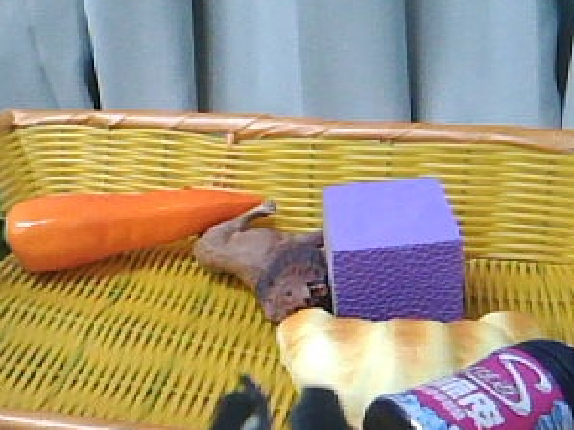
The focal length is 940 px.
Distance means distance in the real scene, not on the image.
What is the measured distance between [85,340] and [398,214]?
0.16 metres

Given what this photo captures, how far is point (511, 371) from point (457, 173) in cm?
18.9

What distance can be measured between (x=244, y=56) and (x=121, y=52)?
92 millimetres

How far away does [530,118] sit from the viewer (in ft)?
2.21

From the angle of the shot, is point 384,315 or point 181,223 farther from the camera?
point 181,223

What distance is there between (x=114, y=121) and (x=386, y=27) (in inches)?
8.43

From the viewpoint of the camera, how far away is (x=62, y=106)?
0.72 metres

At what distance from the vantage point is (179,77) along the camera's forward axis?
705 millimetres

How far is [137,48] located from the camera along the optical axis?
693mm

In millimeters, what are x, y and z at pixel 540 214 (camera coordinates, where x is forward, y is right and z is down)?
(510, 136, -1)

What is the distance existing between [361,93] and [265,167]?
17.0 cm

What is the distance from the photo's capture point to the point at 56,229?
492mm

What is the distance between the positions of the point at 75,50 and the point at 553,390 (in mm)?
476

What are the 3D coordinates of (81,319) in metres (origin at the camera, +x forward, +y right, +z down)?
(0.471, -0.103, 0.053)

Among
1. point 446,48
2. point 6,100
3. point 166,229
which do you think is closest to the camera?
point 166,229

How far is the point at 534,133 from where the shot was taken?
20.25 inches

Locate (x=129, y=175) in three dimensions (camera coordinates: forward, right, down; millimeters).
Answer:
(561, -94, -24)

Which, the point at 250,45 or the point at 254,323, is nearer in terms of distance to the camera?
the point at 254,323

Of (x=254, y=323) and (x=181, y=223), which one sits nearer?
(x=254, y=323)

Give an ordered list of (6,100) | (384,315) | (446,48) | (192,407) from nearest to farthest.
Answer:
(192,407) < (384,315) < (446,48) < (6,100)

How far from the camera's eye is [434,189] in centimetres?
46.0

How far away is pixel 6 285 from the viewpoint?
1.647 ft

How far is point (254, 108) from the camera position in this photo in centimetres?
72.0
